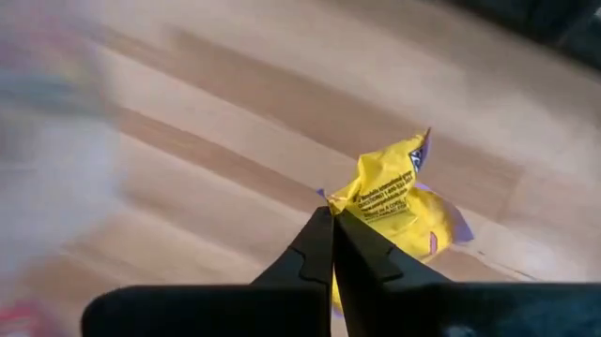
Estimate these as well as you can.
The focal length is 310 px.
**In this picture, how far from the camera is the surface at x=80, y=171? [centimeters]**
I'd estimate 18.9cm.

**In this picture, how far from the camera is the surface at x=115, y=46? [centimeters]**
I'd estimate 17.5cm.

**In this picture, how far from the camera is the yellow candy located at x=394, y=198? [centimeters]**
I'd estimate 10.9cm.

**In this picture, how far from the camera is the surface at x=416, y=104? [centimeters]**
I'd estimate 17.0cm.

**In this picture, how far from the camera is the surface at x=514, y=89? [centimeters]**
I'd estimate 16.5cm.

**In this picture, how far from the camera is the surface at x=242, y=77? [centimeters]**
I'd estimate 17.3cm.

